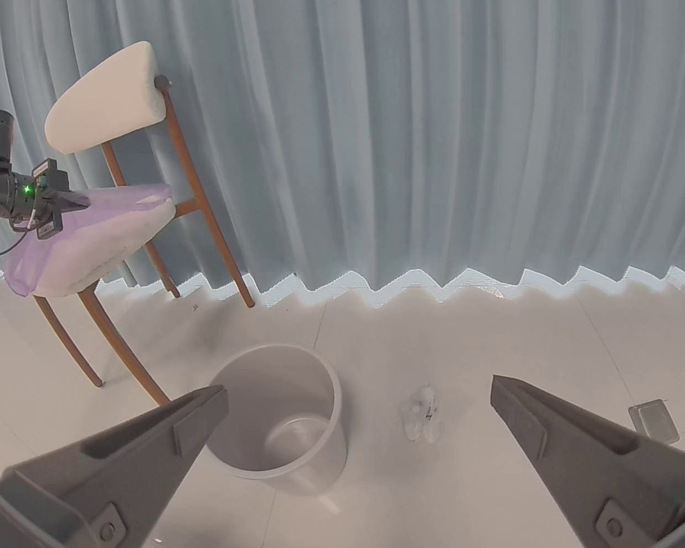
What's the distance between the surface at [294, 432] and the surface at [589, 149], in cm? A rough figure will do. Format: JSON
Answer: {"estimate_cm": 94}
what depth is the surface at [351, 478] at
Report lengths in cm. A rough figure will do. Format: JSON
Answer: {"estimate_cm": 48}
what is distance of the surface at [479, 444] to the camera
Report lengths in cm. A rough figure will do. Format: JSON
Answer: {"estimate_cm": 49}
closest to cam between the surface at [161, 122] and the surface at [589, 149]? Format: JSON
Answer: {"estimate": "surface at [589, 149]"}
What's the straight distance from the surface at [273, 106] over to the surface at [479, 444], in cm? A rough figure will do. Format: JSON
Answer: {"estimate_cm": 85}
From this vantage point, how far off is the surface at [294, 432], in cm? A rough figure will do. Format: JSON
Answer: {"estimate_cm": 54}
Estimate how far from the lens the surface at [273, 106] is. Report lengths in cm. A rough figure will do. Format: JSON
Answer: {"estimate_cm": 59}
